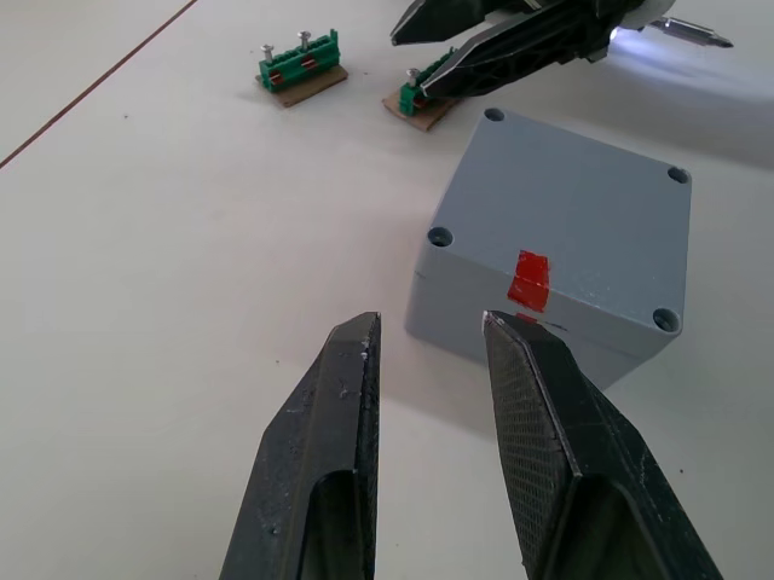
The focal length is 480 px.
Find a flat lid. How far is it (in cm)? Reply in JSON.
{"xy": [581, 216], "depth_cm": 14.9}
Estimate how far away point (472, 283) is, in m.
0.144
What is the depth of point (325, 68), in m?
0.259
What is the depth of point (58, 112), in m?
0.232
